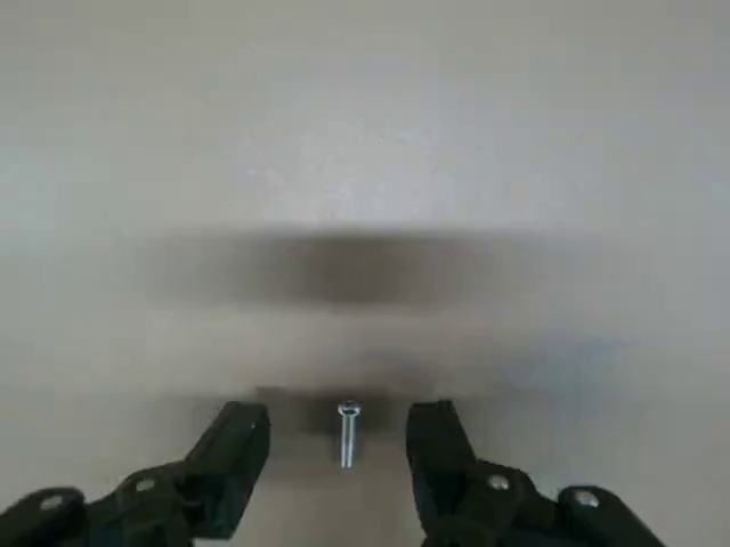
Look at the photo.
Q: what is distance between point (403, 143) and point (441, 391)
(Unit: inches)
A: 3.9 inches
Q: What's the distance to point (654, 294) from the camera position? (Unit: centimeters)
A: 17.2 centimeters
